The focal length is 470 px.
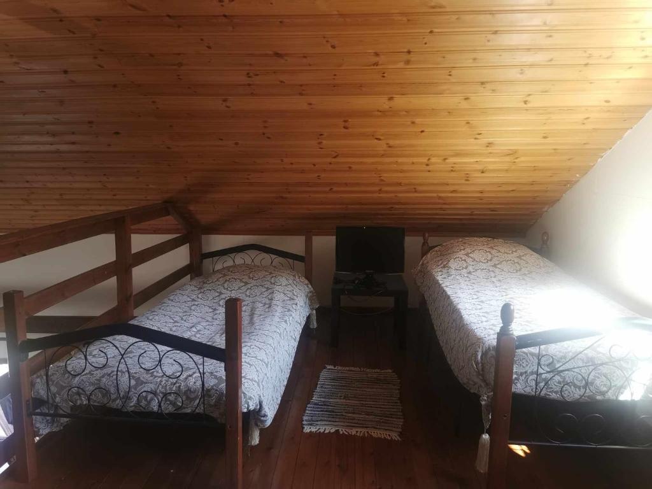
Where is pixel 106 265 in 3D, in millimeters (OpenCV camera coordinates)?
(-1542, 145, 3279)

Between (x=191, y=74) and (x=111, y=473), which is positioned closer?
(x=111, y=473)

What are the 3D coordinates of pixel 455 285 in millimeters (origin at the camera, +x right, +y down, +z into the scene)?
(929, 294, 3354)

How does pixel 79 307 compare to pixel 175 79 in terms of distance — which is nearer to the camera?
pixel 175 79

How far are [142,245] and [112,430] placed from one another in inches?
101

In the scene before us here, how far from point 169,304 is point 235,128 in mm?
1314

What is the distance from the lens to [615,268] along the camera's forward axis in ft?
10.8

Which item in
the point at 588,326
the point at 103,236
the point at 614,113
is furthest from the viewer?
the point at 103,236

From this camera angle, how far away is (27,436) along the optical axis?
2.12 meters

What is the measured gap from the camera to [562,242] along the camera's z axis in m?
4.05

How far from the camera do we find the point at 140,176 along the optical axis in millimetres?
3781

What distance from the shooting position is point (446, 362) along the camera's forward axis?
3.14m

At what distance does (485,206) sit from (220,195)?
236cm

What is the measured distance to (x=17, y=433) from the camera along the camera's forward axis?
211 centimetres

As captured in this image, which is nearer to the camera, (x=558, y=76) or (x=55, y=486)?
(x=55, y=486)

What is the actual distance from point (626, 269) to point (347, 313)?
7.98ft

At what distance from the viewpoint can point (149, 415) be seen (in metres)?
2.27

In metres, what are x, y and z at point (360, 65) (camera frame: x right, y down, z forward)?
(0.19, -0.99, 2.59)

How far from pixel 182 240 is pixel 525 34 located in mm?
3343

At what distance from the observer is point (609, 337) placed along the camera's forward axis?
2301mm

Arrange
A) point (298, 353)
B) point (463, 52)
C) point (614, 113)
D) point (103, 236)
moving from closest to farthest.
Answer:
point (463, 52) → point (614, 113) → point (298, 353) → point (103, 236)

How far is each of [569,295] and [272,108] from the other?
2290 mm

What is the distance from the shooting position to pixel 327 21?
7.59ft
